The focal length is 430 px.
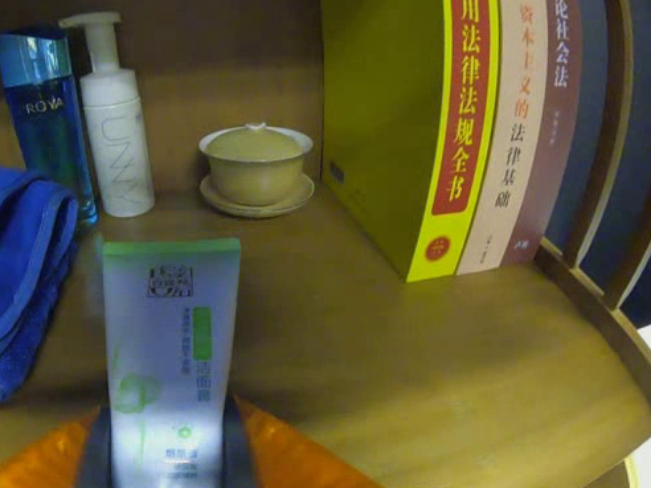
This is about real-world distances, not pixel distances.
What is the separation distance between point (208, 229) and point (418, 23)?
22.1cm

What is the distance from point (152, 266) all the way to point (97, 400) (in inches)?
4.66

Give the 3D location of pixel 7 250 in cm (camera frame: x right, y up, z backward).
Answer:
(-15.6, -0.4, -17.3)

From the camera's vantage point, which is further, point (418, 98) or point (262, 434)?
point (418, 98)

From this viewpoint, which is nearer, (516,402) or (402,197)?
(516,402)

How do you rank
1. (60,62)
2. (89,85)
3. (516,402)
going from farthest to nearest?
1. (89,85)
2. (60,62)
3. (516,402)

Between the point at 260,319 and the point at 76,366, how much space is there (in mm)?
104

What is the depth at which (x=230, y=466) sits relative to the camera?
3.76 inches

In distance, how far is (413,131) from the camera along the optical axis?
24.7 cm

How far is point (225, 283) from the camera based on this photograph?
11.0 centimetres

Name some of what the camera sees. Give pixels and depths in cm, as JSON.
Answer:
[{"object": "white tube", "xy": [168, 380], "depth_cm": 10.8}, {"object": "wooden countertop", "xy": [433, 380], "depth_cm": 21.1}]

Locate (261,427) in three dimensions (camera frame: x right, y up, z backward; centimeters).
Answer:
(-1.5, -6.3, -11.9)

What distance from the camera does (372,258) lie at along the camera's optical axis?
30.2cm

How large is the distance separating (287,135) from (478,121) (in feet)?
0.492

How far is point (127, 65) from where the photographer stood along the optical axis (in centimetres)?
29.1

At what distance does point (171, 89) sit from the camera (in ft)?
1.031

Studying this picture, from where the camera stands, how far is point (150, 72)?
11.84 inches

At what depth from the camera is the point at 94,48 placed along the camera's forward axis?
0.801 ft
